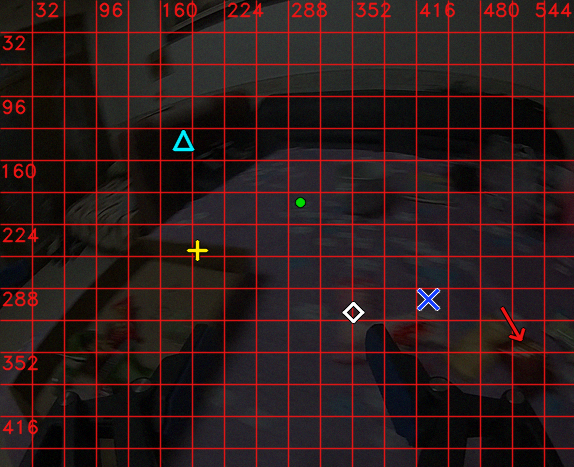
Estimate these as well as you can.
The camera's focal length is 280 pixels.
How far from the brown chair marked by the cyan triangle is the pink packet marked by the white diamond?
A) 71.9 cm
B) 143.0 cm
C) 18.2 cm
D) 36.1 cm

B) 143.0 cm

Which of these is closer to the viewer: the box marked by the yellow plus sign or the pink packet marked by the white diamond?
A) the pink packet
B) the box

A) the pink packet

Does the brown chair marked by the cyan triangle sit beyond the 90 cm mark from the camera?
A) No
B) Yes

B) Yes

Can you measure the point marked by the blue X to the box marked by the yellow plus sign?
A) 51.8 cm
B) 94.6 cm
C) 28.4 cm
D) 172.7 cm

C) 28.4 cm

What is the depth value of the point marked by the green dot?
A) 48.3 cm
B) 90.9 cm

A) 48.3 cm

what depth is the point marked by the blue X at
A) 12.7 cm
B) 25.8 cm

B) 25.8 cm

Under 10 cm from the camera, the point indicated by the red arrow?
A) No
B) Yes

A) No

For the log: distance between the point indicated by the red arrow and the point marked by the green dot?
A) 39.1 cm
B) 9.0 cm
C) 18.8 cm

A) 39.1 cm

